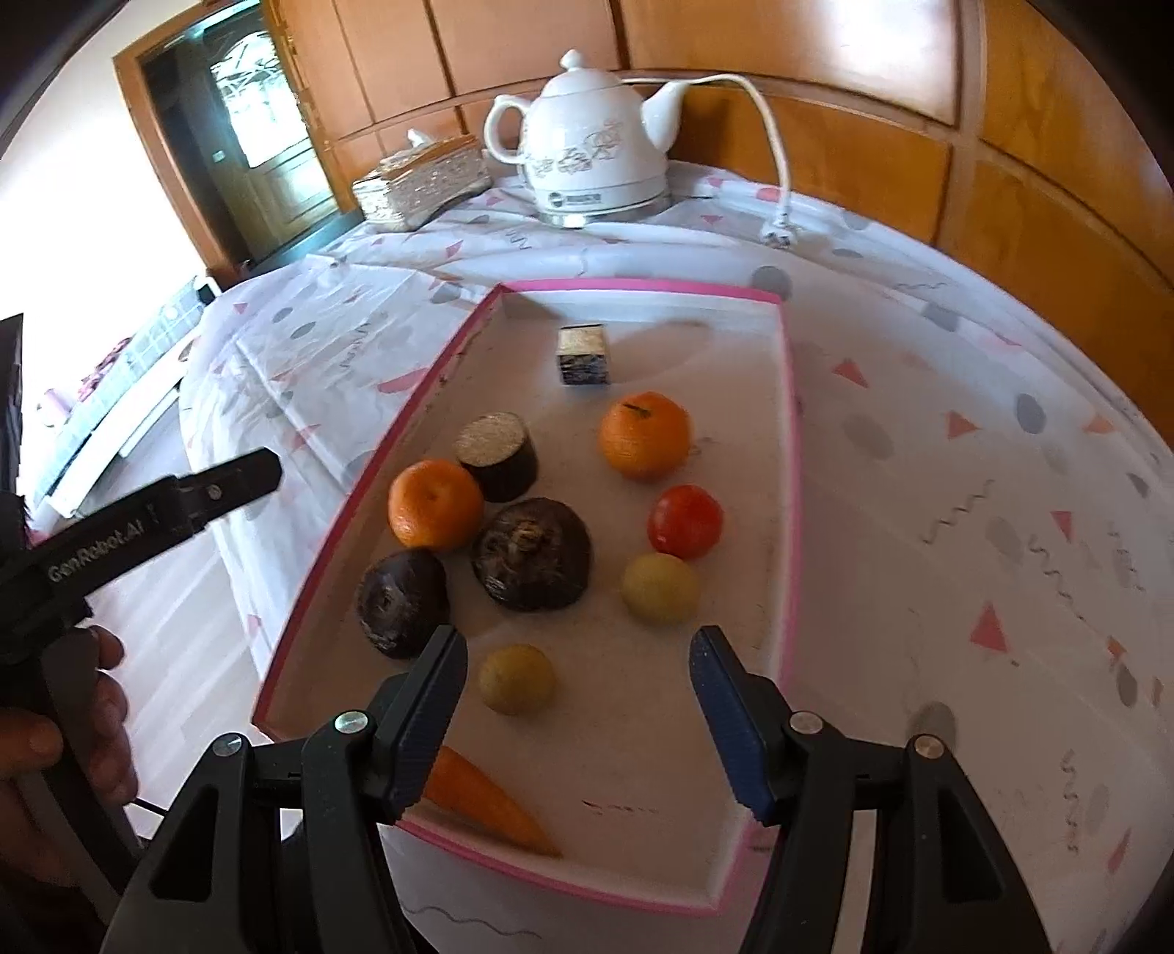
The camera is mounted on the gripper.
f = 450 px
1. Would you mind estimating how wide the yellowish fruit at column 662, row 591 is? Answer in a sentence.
It measures about 0.028 m.
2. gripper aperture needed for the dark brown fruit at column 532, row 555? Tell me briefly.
Maybe 0.047 m.
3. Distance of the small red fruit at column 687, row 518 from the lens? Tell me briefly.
Estimated at 0.163 m.
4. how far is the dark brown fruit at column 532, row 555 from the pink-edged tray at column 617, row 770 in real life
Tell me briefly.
Best guess: 0.083 m.
